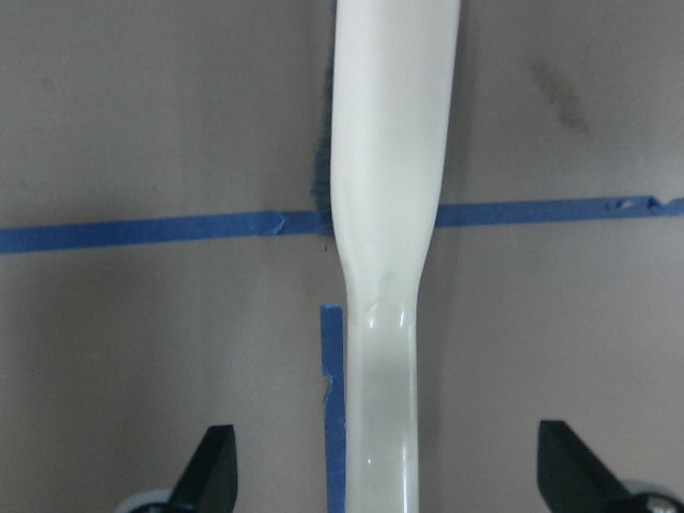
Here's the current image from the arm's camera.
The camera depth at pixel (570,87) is 216 millimetres.
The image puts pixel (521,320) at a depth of 234 millimetres.
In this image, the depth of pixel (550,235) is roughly 228 millimetres.
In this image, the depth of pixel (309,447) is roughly 232 millimetres.
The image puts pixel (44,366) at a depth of 208 millimetres.
